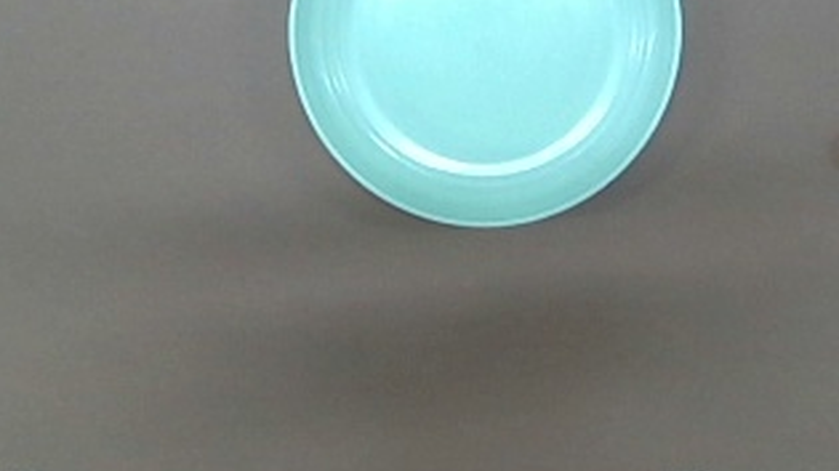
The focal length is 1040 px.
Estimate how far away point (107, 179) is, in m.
0.561
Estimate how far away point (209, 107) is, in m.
0.555
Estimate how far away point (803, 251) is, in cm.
55.1
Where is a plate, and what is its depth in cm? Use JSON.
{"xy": [483, 1], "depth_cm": 53.8}
